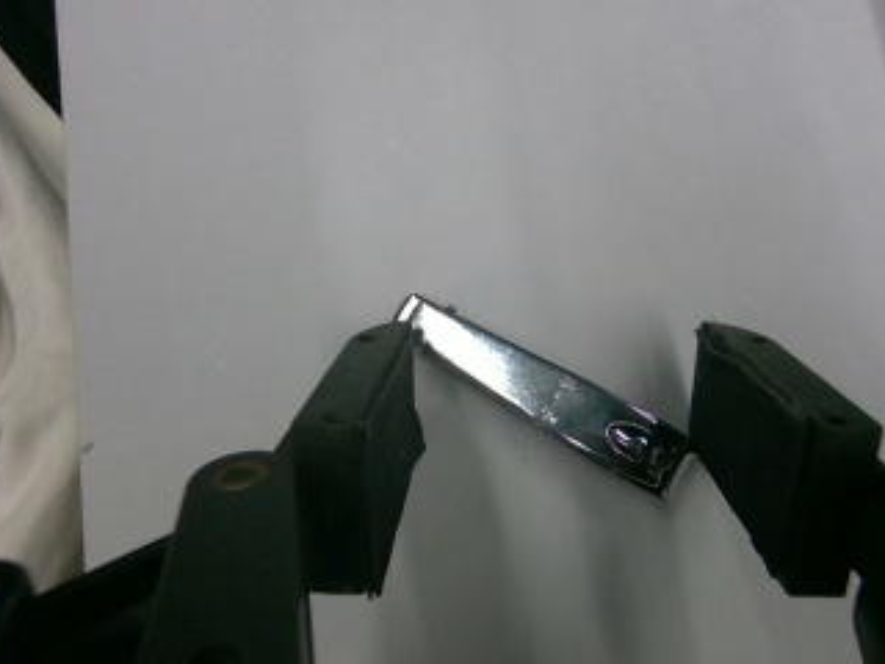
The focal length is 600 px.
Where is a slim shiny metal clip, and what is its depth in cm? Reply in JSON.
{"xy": [612, 430], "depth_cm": 10.0}
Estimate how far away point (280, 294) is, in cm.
11.4
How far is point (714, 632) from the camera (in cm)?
10.5
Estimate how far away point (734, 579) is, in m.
0.106
